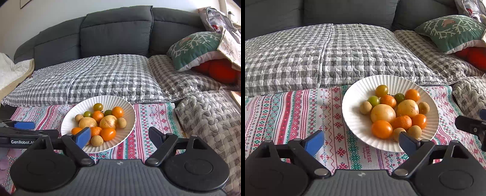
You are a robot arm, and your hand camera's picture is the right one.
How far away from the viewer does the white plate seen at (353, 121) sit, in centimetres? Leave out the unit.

25.7

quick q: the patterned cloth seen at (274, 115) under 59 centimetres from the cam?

yes

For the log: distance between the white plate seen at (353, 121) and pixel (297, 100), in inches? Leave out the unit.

6.1

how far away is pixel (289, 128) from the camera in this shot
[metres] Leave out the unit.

0.255

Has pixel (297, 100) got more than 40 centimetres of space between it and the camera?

no

